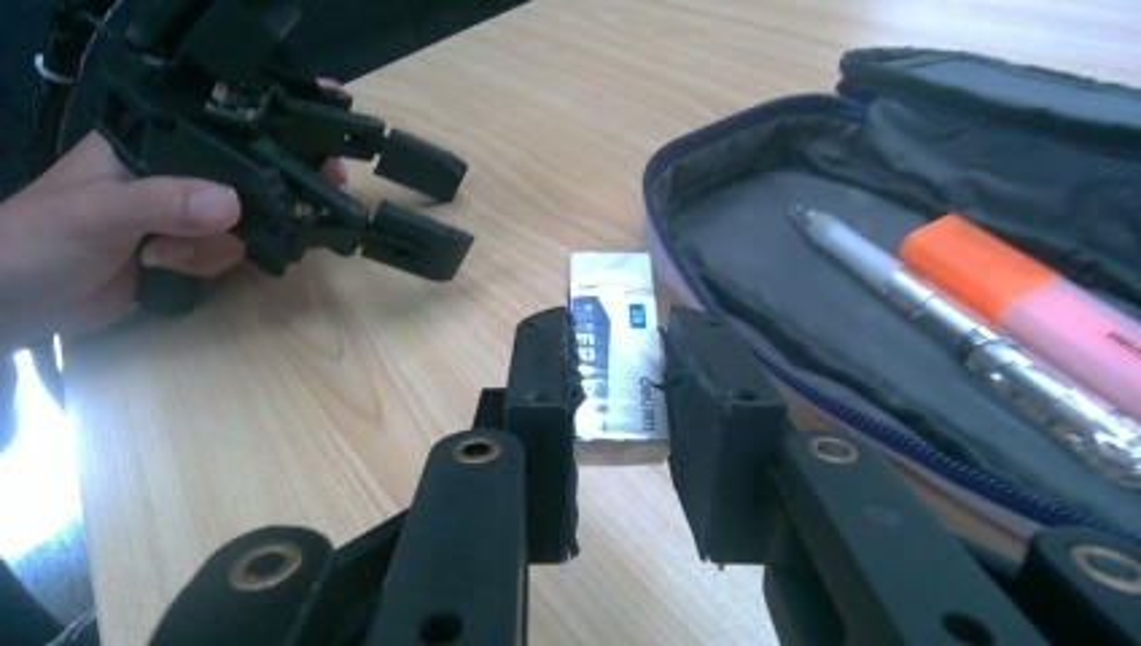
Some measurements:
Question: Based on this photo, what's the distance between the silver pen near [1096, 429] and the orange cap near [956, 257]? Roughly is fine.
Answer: approx. 63 mm

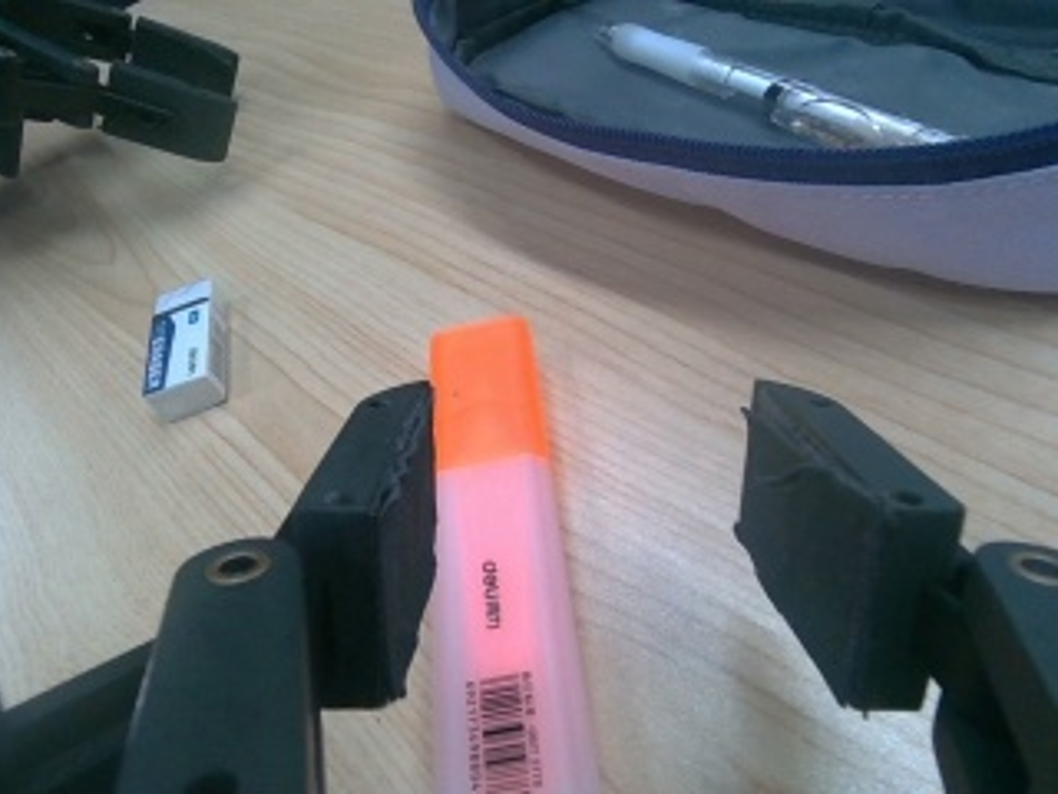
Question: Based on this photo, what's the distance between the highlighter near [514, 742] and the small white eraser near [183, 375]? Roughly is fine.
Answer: approx. 130 mm

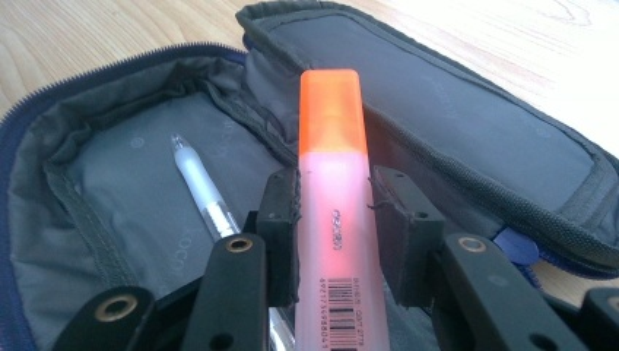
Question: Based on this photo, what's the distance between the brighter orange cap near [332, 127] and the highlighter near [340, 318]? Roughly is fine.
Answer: approx. 51 mm

